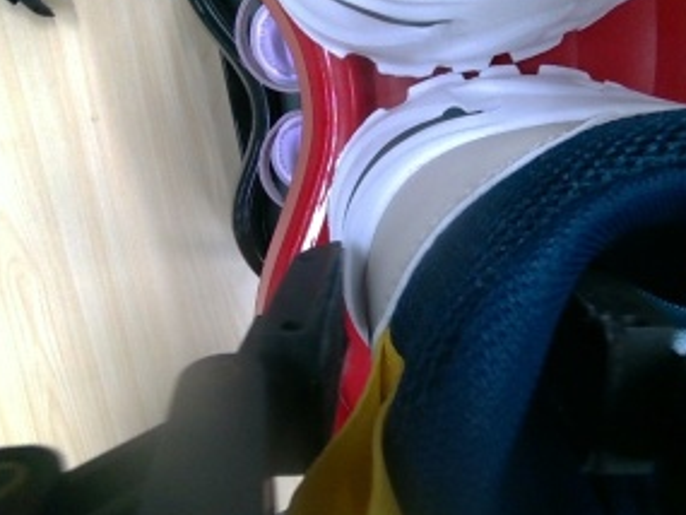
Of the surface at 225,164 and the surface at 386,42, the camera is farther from the surface at 225,164.
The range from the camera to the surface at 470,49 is 12 cm.
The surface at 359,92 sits 14 cm from the camera.
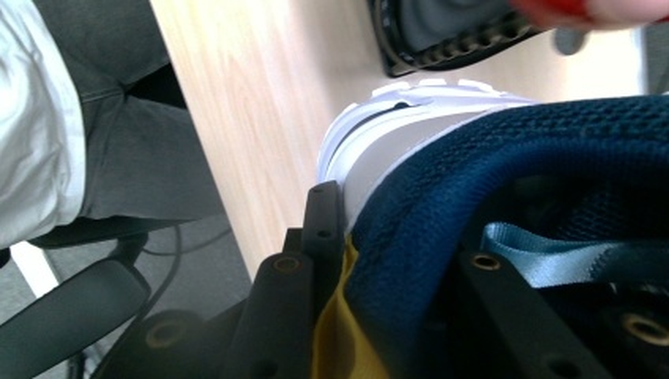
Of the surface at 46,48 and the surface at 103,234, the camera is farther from the surface at 103,234.
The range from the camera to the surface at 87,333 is 45 cm.
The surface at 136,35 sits 52 cm from the camera.
